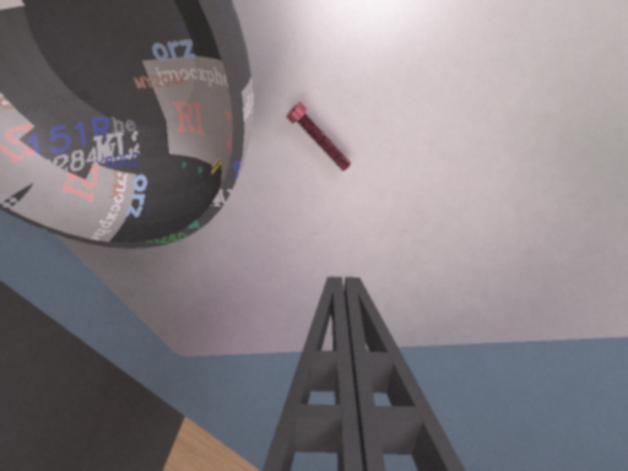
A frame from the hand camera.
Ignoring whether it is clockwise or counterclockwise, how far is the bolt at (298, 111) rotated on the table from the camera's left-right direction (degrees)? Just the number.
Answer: 47
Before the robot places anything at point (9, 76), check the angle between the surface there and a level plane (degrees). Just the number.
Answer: 40
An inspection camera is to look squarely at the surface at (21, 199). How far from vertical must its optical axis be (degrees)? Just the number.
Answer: 85
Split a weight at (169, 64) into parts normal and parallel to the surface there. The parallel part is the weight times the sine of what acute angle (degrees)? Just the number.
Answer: 0
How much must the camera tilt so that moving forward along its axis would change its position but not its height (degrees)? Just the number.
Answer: 48
